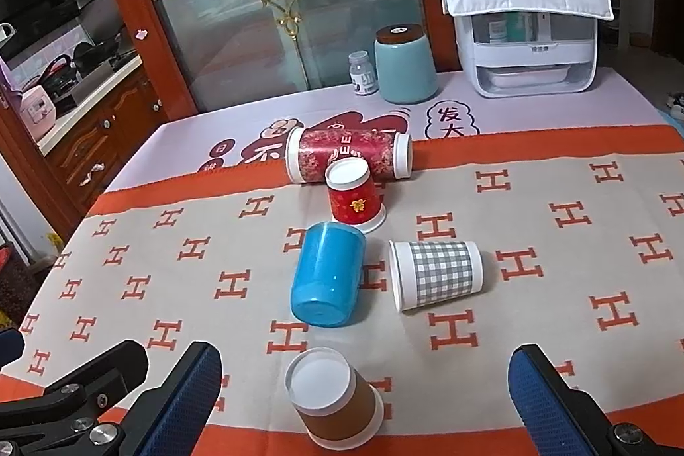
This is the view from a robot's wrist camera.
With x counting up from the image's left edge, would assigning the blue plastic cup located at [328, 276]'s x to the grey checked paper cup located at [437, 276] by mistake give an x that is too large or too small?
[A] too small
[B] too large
[A] too small

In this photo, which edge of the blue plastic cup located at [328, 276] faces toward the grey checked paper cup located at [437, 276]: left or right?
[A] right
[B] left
[A] right

